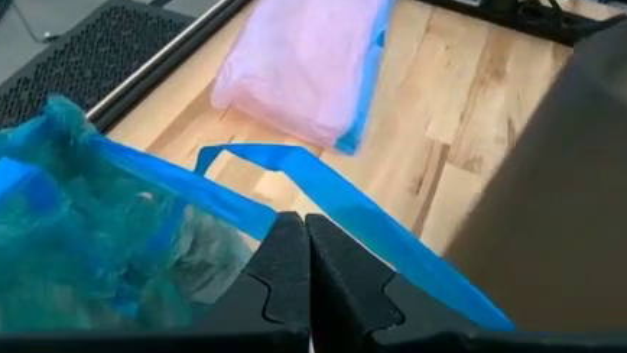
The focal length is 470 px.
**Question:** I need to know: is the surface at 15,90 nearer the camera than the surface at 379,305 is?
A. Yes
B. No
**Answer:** B

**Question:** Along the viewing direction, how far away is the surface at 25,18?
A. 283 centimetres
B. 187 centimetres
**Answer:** B

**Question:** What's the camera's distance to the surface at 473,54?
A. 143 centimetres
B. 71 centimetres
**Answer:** B

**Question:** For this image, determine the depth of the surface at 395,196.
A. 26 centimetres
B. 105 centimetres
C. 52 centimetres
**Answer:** C

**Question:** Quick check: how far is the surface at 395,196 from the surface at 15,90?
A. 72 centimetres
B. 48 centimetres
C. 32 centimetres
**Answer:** A

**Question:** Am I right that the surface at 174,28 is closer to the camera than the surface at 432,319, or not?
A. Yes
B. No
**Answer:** B

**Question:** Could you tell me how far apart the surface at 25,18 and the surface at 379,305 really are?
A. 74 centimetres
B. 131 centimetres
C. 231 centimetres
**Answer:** C

